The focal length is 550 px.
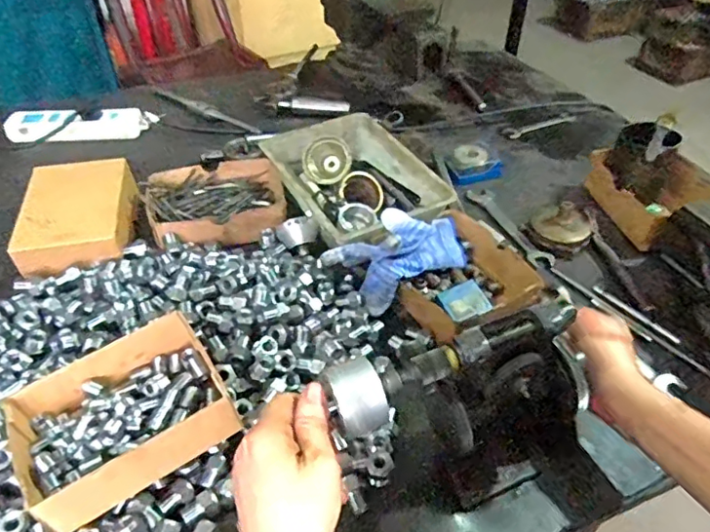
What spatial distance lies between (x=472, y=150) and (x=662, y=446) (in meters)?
0.528

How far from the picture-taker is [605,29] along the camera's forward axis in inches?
94.82

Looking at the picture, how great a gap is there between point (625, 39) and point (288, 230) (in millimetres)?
2233

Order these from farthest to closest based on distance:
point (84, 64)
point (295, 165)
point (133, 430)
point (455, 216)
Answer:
point (84, 64) > point (295, 165) > point (455, 216) > point (133, 430)

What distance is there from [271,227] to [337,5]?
58.4cm

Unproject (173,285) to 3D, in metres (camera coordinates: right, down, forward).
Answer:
(-0.200, 0.022, 0.610)

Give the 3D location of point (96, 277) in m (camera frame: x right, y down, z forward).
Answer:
(-0.290, 0.012, 0.621)

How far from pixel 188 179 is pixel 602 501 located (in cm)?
61.6

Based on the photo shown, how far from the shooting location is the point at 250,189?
2.556 feet

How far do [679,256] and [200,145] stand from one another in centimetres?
72.5

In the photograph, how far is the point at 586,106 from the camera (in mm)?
1000

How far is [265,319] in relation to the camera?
0.568 metres

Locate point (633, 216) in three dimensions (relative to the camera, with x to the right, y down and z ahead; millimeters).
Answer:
(364, -65, 723)

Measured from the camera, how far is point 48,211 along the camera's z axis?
2.209ft

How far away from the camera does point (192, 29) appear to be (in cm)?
197.7

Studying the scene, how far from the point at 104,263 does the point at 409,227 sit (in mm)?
350

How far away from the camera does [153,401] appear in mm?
459

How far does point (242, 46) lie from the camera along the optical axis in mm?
1967

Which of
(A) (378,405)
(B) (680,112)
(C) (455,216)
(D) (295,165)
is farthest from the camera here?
(B) (680,112)

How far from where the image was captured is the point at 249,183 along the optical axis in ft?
2.570

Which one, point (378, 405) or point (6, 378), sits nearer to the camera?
point (378, 405)

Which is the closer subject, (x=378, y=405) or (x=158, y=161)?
(x=378, y=405)
